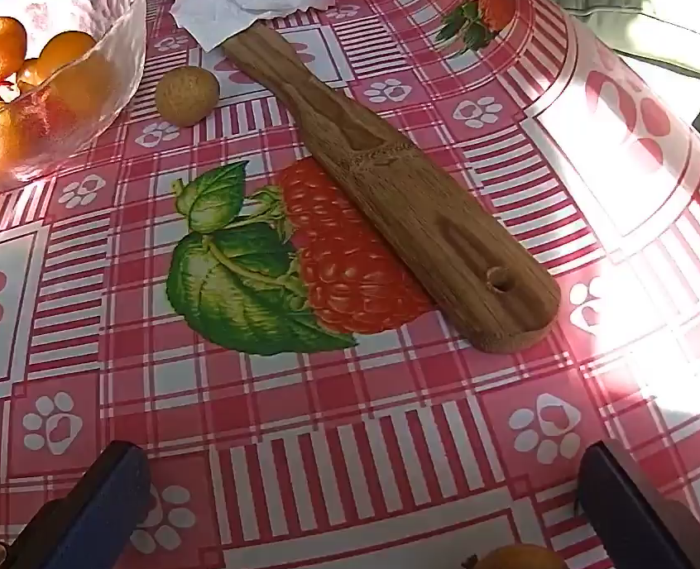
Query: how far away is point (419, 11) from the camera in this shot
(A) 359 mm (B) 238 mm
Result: B
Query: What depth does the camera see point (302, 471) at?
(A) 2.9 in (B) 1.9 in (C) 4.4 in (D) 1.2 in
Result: C
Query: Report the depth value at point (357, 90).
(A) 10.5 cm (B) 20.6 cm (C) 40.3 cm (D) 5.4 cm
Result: B
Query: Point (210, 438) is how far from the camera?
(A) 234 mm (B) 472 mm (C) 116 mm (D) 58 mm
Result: C
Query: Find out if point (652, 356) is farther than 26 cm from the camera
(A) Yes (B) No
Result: B
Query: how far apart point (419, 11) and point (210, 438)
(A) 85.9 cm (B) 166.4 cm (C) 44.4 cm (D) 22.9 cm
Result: D
